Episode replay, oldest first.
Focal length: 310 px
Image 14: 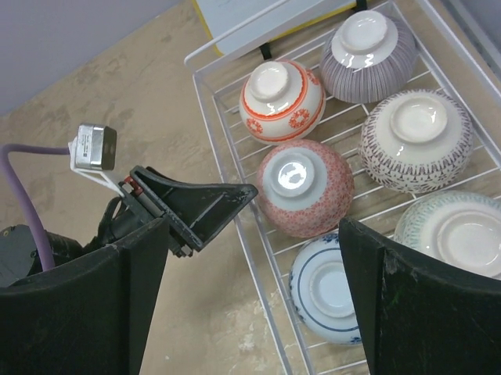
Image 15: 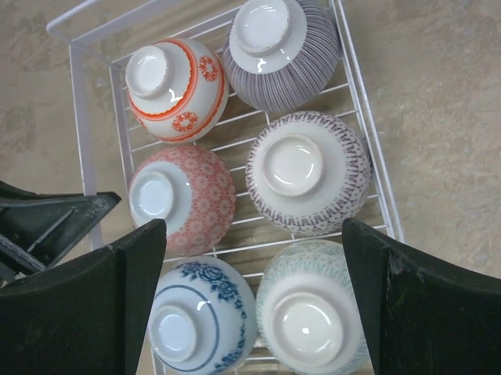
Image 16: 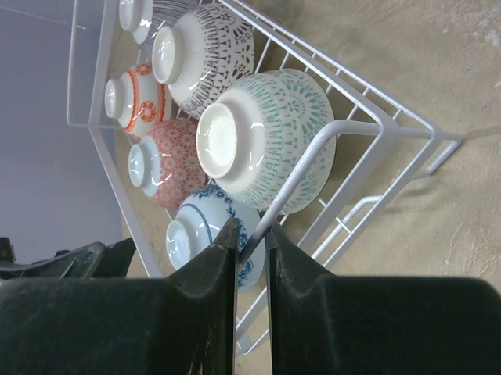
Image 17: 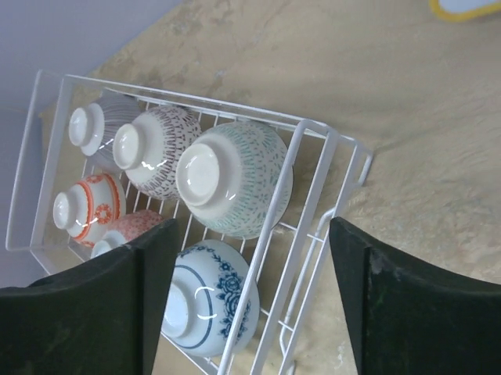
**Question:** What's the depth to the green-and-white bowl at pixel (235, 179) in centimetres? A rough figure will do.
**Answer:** 25

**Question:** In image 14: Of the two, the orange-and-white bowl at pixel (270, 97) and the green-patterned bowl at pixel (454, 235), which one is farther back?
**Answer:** orange-and-white bowl

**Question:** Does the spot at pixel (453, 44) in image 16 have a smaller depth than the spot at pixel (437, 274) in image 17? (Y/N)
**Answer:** N.

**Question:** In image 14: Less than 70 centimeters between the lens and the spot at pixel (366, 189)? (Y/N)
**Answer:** Y.

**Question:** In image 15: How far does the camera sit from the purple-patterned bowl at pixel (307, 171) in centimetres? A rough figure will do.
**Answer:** 22

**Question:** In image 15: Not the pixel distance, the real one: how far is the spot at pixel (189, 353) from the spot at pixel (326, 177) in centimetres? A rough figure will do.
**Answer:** 18

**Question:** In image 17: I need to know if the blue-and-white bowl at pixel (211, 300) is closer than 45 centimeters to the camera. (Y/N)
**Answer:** Y.

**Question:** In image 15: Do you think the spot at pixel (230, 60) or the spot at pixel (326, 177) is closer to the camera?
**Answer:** spot at pixel (326, 177)

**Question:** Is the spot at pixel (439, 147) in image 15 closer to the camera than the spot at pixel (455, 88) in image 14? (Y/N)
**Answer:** Y.

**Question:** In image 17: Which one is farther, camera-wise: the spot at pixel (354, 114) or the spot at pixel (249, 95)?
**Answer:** spot at pixel (249, 95)

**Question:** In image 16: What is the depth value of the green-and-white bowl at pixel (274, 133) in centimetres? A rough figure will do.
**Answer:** 19

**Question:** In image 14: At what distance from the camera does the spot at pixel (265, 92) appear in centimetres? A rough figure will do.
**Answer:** 35

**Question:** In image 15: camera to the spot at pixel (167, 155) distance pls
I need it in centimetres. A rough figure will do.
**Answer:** 29

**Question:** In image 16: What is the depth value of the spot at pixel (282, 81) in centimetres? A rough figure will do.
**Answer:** 21

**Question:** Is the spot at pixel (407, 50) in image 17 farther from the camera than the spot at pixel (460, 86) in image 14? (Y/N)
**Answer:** N.

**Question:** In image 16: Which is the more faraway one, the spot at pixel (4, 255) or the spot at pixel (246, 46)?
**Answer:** spot at pixel (4, 255)

